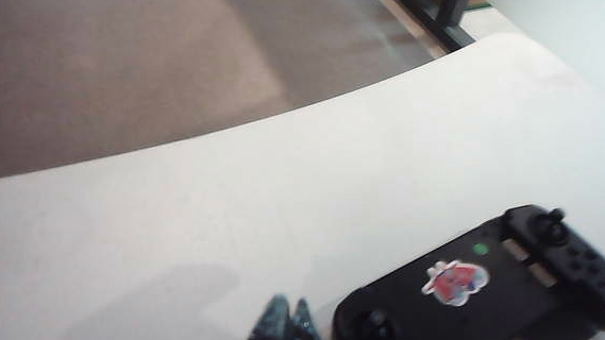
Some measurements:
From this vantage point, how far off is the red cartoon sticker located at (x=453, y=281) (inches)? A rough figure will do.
14 inches
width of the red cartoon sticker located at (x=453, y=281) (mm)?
36 millimetres
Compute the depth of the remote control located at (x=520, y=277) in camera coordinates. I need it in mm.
356 millimetres
